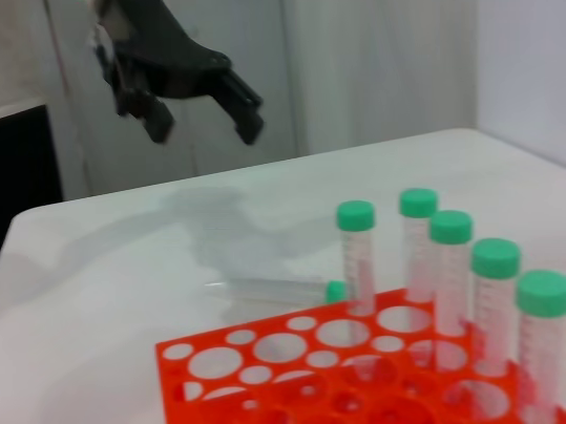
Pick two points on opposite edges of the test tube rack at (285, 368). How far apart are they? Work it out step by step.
True size ≈ 17.1 cm
Opposite edges: (156, 356), (470, 356)
Size in the image = 470 - 156 = 314 px
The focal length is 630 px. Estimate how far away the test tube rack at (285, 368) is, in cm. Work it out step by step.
Depth = focal length × true size / size in the image = 630 × 17.1 / 314 = 34.3 cm
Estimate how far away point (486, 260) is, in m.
0.30
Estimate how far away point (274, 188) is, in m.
0.77
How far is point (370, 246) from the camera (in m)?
0.37
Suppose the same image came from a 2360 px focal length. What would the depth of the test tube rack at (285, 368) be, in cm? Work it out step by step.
Depth = focal length × true size / size in the image = 2360 × 17.1 / 314 = 128.5 cm
